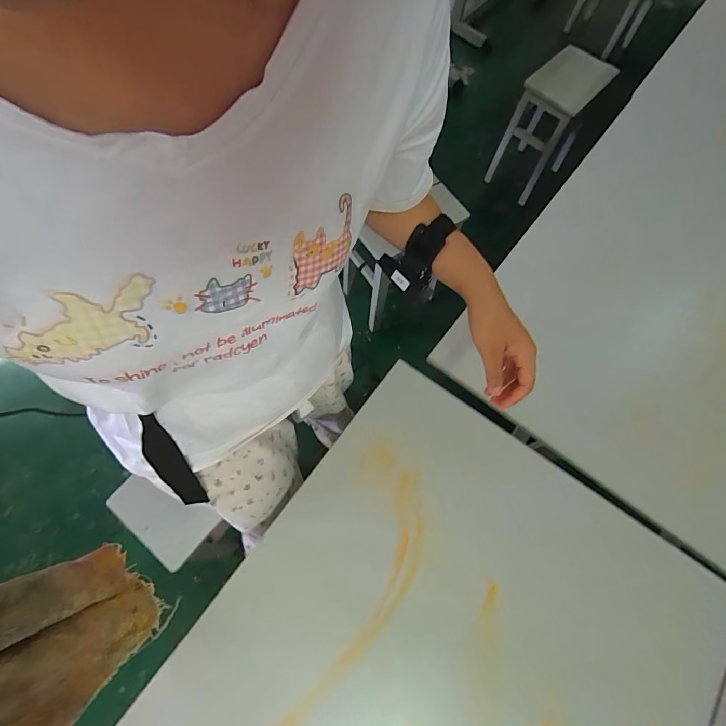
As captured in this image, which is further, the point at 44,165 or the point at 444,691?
the point at 444,691

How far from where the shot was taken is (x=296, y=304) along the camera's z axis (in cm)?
30.2

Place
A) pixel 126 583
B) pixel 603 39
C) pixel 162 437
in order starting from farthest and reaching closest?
pixel 603 39, pixel 126 583, pixel 162 437

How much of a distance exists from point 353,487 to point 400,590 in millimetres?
153

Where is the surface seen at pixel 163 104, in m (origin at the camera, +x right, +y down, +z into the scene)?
(-0.086, -0.111, 0.174)

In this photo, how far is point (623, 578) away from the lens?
1.809 feet

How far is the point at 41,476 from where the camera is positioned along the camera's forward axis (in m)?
1.236

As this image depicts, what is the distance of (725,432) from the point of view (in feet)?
2.900

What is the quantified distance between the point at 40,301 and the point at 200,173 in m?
0.101

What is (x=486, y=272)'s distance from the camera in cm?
42.6

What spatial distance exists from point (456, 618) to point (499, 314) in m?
0.415

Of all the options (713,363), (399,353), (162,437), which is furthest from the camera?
(399,353)

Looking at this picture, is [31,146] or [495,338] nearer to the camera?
[31,146]

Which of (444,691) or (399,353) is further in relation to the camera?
(399,353)

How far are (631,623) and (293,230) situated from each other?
630 mm

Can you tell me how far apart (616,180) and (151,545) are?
5.956ft

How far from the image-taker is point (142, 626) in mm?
517

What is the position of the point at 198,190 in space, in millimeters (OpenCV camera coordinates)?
(-84, -88, 207)

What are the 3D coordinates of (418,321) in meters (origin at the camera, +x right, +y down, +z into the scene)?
(0.197, -0.149, 1.443)

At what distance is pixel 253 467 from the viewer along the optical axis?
572 mm

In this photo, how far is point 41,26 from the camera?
14.7 centimetres

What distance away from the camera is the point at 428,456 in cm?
62.5

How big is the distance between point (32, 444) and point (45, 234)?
143.1cm
